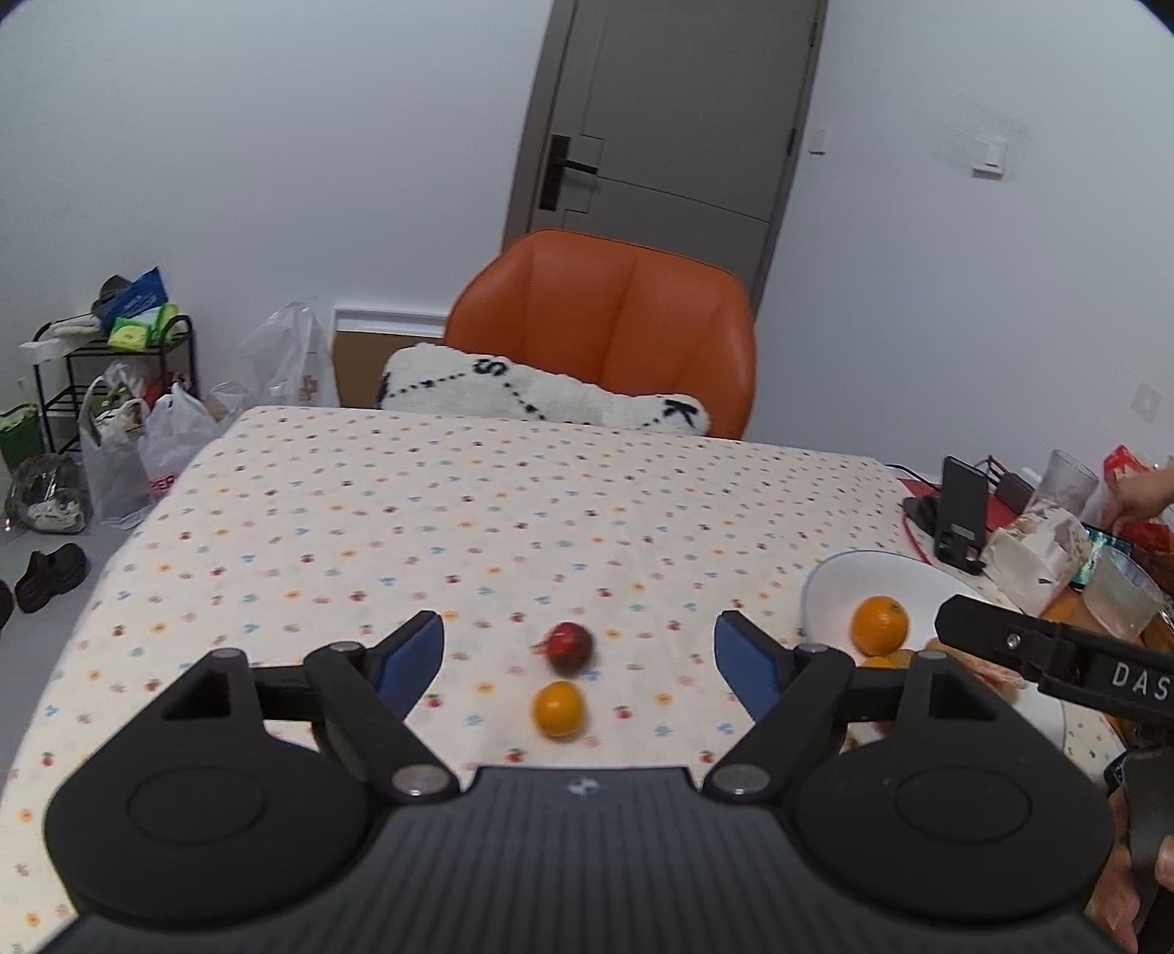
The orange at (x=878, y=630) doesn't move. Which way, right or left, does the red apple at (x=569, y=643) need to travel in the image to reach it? Right
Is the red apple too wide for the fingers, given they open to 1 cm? Yes
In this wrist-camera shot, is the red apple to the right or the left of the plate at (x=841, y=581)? Left
